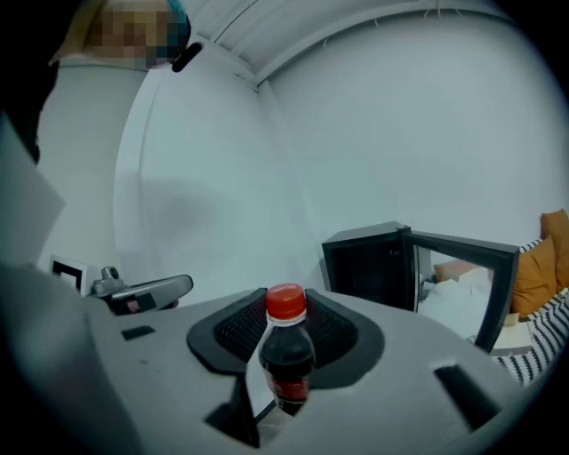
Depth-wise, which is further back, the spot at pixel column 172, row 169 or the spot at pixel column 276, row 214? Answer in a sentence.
That's the spot at pixel column 276, row 214.
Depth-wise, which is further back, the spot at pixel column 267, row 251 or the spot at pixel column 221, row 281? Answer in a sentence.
That's the spot at pixel column 267, row 251.
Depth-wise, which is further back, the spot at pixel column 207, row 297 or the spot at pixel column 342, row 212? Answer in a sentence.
That's the spot at pixel column 342, row 212.
